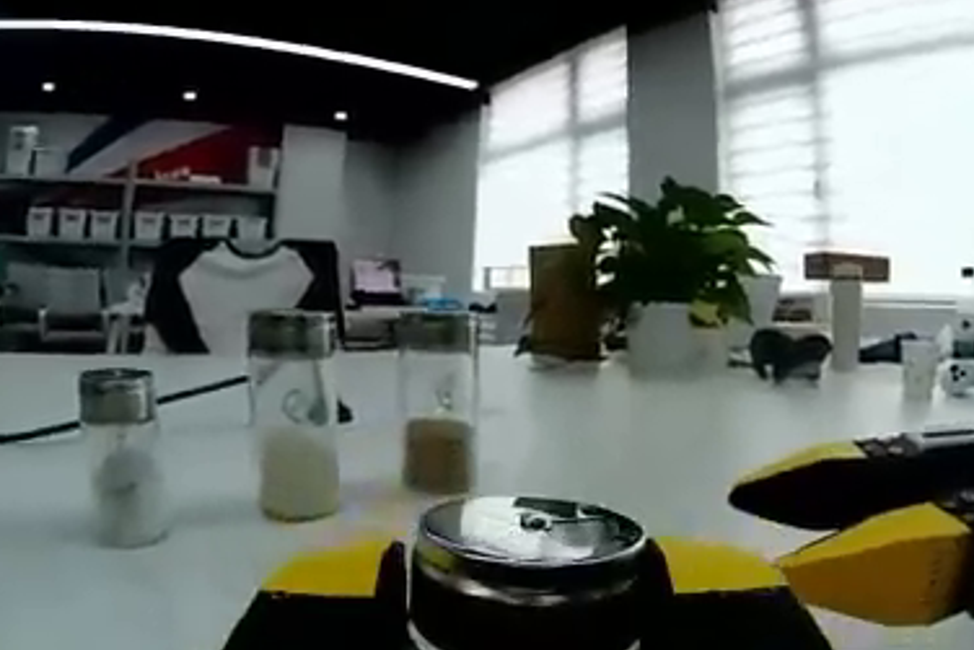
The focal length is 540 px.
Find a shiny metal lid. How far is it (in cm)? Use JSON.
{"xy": [115, 397], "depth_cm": 20.6}
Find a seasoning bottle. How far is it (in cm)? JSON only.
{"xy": [294, 384], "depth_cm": 27.9}
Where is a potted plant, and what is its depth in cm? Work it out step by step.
Position in the image: (674, 257)
Edges: (602, 302), (747, 239)
Size in the image = sqrt((747 - 602)**2 + (302 - 239)**2) = 158 px
Real size ~ 29.5 cm
Distance = focal length * real size / size in the image = 540 * 29.5 / 158 = 100.8 cm
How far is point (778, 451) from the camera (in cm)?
44.6
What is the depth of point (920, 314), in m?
1.804
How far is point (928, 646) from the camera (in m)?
0.141
